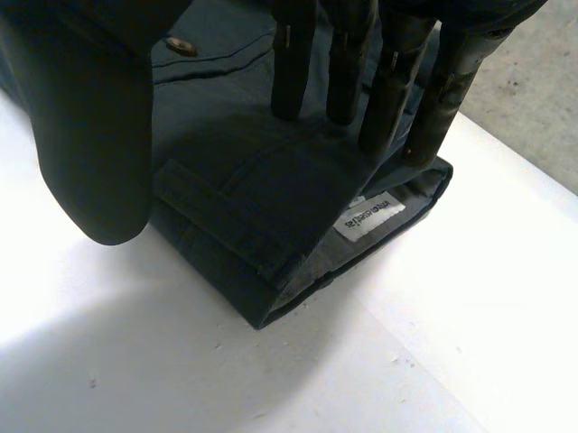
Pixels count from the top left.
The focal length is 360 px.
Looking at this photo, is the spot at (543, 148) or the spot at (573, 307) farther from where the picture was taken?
The spot at (543, 148) sits farther back.

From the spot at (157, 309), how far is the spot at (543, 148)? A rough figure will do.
Roughly 63 centimeters in a straight line.

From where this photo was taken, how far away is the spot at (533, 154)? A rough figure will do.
That's 55 centimeters.

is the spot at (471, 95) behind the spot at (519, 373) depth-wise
yes

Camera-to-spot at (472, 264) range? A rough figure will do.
About 23 centimeters.

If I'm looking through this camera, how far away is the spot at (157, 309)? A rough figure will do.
Roughly 12 centimeters from the viewpoint.

